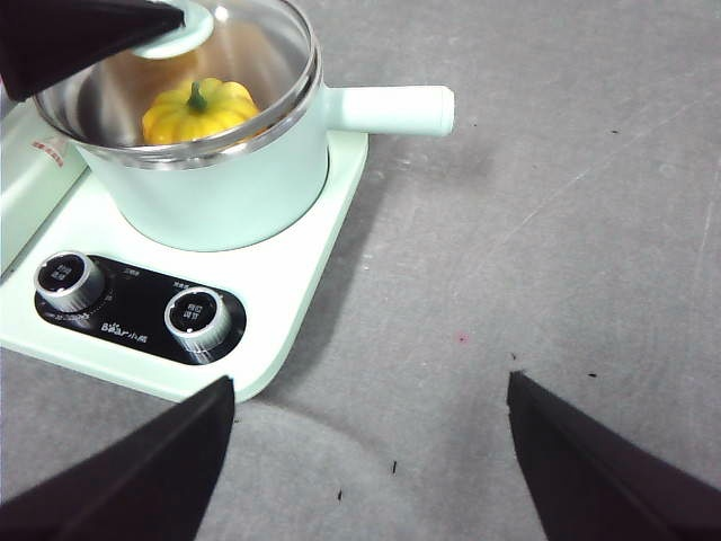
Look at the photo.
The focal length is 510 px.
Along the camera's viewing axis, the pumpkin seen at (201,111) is 330 mm out.
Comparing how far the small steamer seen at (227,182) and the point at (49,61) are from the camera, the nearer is the point at (49,61).
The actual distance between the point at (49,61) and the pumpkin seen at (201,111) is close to 102 mm.
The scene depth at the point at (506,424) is 331 mm.
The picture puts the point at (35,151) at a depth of 335 mm.
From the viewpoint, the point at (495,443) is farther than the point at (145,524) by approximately 241 mm.
